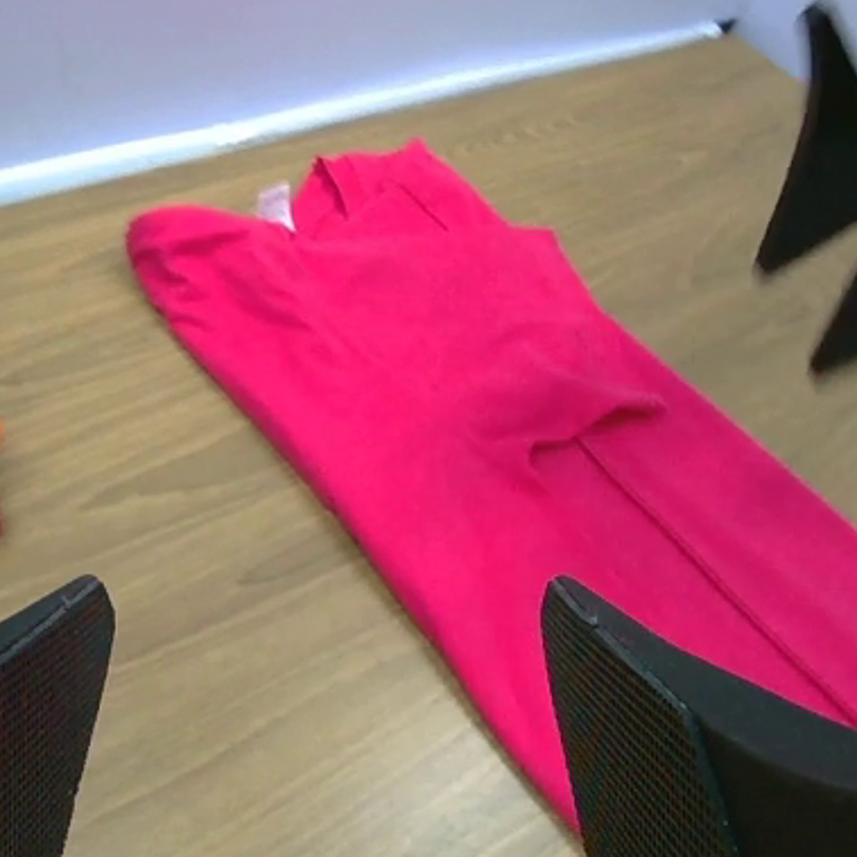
From the viewpoint of this photo, the pink t-shirt at [414, 344] is 0.524 meters away.
To be in line with the pink t-shirt at [414, 344], the fingertips should slide 0.040 meters to the right.
